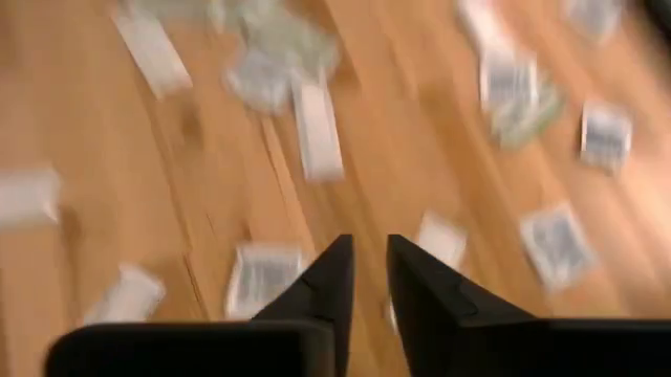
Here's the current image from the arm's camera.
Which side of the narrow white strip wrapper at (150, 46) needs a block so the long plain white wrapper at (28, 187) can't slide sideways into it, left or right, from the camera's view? Left.
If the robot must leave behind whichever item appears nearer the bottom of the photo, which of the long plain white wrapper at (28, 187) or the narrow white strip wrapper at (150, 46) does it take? The narrow white strip wrapper.
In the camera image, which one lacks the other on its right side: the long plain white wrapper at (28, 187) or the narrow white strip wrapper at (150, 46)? The narrow white strip wrapper.
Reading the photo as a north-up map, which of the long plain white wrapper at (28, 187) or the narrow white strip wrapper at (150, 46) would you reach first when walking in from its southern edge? The long plain white wrapper.
